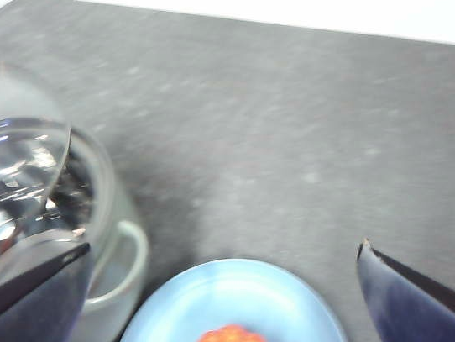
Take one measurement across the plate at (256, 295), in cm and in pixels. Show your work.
Physical size ≈ 18.6 cm
Edge pixels: (131, 320), (337, 320)
Apparent size = 337 - 131 = 206 px
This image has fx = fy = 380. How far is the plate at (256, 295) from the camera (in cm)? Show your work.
Distance = focal length × physical size / apparent size = 380 × 18.6 / 206 = 34.3 cm
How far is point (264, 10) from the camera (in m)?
0.70
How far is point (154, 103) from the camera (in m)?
0.59
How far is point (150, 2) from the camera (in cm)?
78.0
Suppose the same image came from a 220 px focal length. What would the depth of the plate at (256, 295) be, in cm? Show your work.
Distance = focal length × physical size / apparent size = 220 × 18.6 / 206 = 19.9 cm
